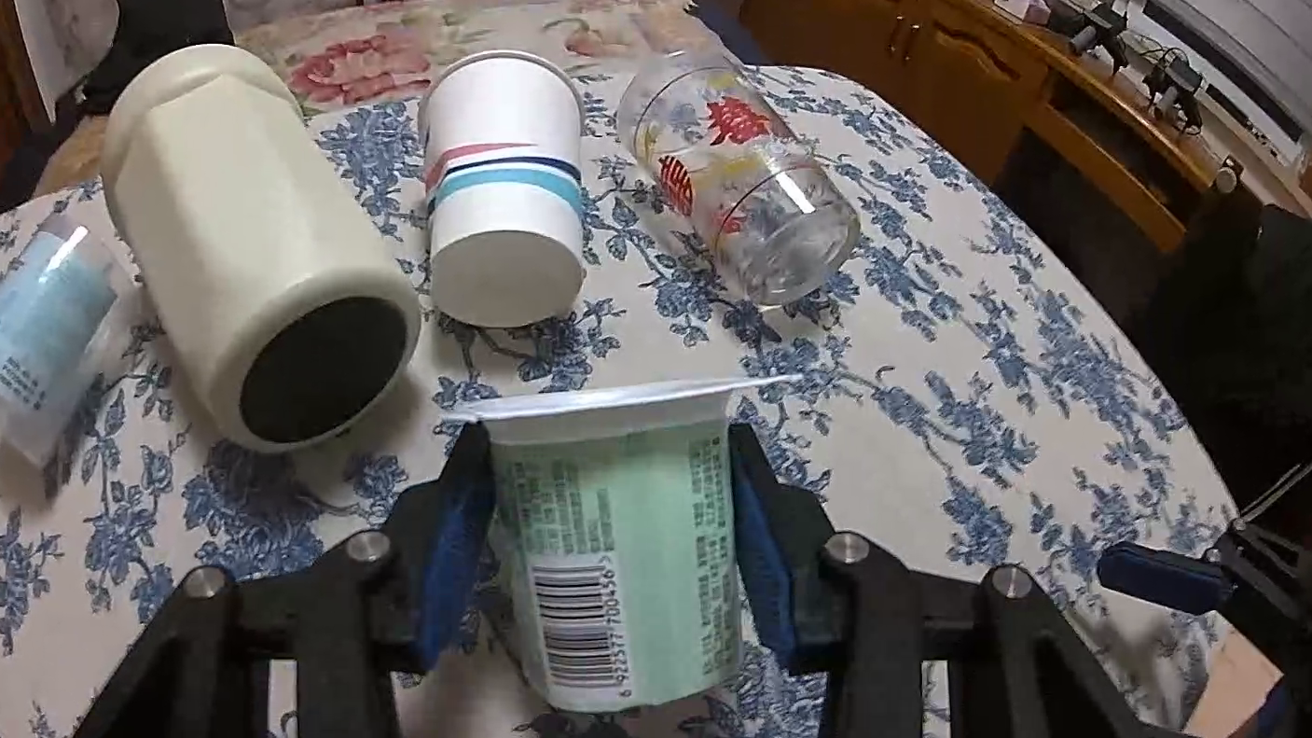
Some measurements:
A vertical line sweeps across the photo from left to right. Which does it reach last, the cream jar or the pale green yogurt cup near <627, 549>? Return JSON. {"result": "the pale green yogurt cup"}
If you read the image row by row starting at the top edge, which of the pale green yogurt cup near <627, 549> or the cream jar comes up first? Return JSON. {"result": "the cream jar"}
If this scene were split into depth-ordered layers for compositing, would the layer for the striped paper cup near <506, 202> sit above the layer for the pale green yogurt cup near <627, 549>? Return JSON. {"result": "no"}
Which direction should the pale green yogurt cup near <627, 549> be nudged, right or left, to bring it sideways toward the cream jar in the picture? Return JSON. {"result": "left"}
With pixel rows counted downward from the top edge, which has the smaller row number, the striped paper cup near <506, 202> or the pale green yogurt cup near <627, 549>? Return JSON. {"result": "the striped paper cup"}
